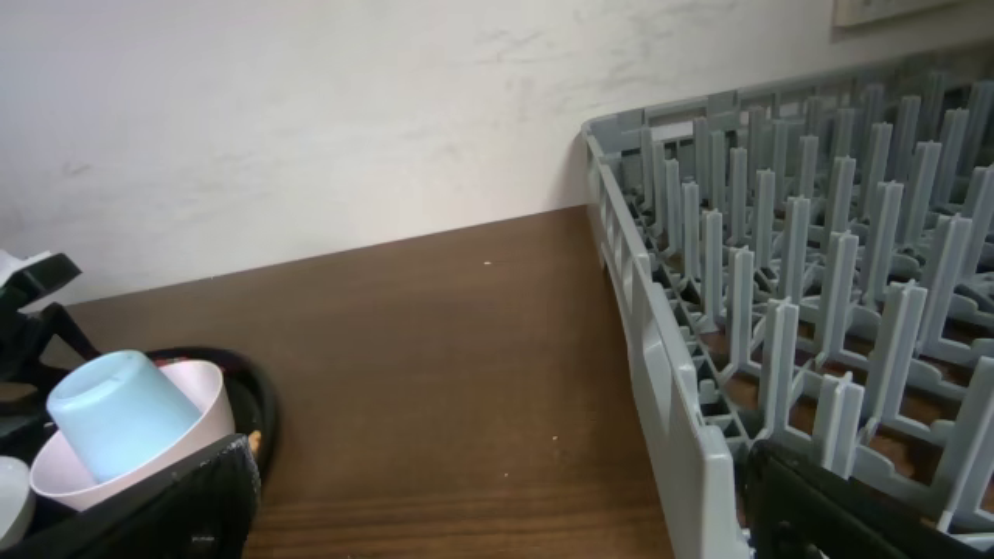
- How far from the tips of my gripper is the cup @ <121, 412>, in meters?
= 0.320
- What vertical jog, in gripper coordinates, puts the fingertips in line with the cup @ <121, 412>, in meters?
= down by 0.134
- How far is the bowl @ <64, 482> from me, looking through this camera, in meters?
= 0.313
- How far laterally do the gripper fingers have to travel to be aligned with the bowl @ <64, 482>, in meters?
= left by 0.269
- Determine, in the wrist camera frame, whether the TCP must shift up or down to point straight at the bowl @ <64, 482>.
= down
